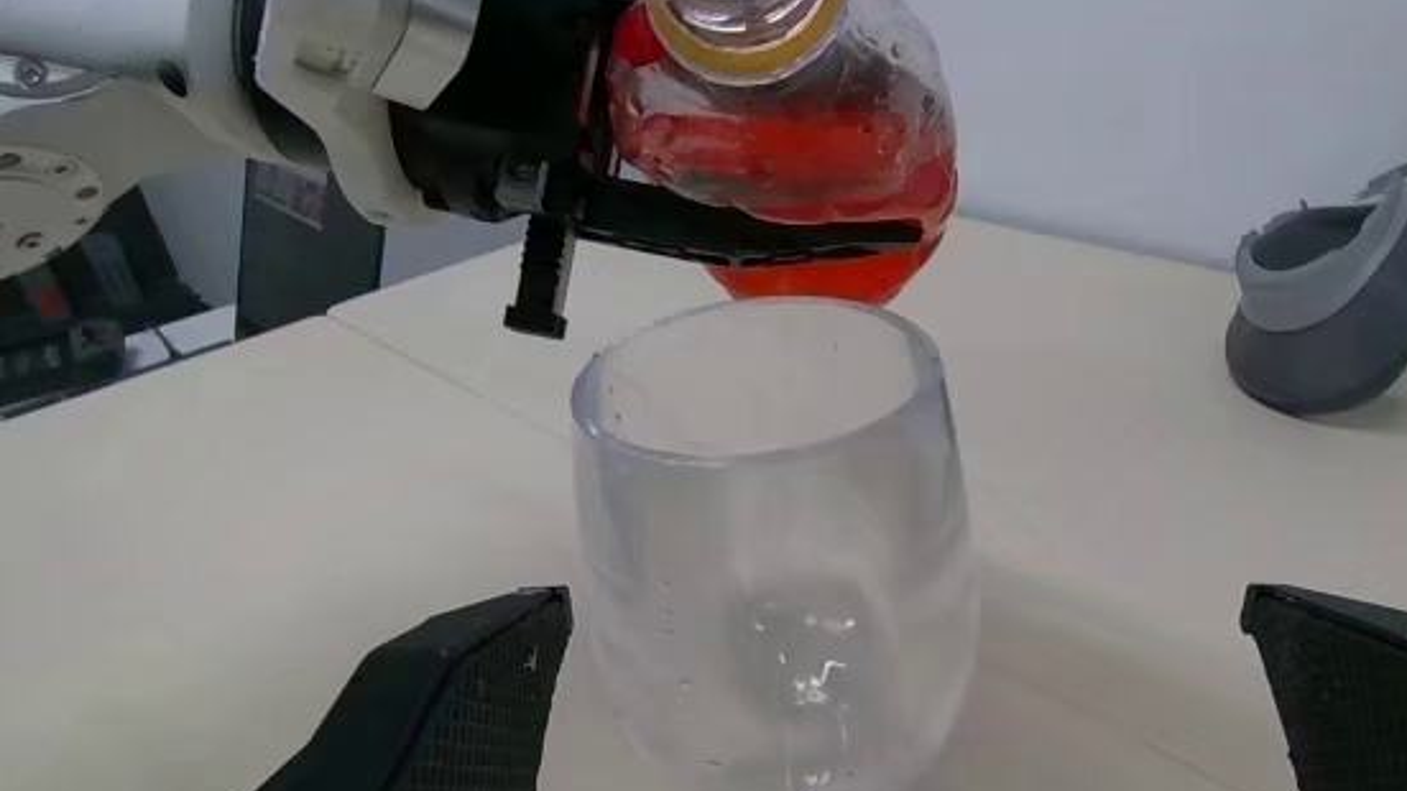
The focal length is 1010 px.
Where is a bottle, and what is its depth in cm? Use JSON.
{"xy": [774, 80], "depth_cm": 18.2}
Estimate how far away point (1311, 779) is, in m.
0.092
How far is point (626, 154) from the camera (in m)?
0.205
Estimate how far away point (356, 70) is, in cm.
16.5
